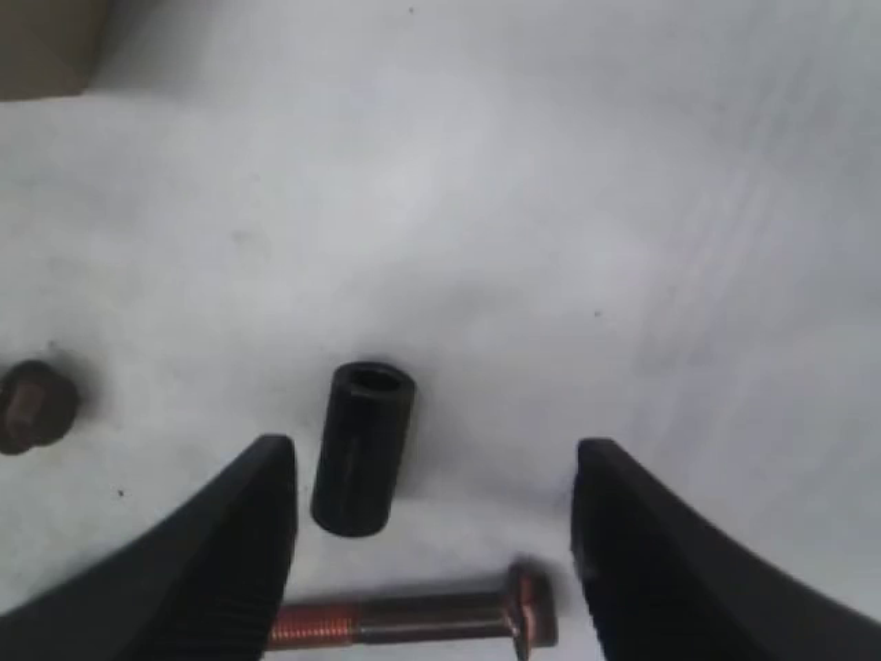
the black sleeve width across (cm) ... 2
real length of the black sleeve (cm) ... 4
